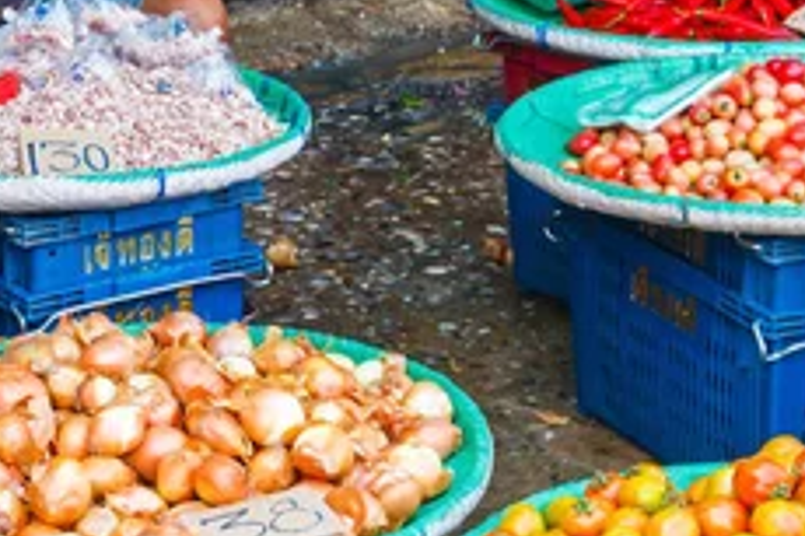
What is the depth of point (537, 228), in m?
6.039
